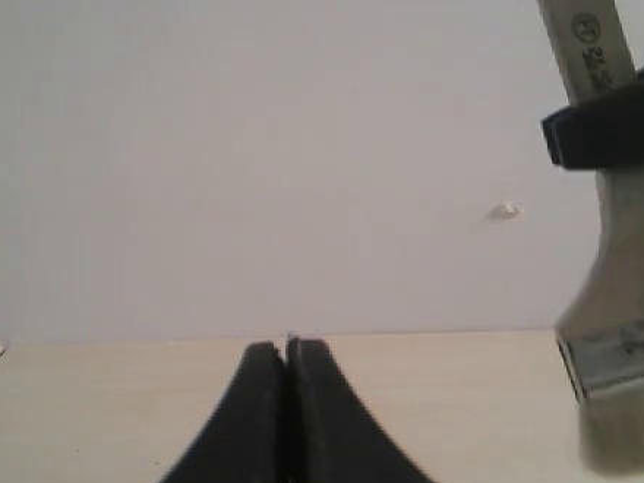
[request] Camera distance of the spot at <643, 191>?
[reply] Around 18.2 centimeters
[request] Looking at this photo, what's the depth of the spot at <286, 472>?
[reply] Around 9.7 centimeters
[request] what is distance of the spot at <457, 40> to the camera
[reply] Around 62.0 centimeters
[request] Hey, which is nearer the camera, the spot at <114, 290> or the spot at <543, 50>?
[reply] The spot at <543, 50>
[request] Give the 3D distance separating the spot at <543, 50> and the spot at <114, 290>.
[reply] Around 46.6 centimeters
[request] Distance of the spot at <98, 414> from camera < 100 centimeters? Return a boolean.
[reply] True
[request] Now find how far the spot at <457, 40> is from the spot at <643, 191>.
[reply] Around 46.8 centimeters
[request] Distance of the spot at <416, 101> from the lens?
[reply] Around 64.4 centimeters
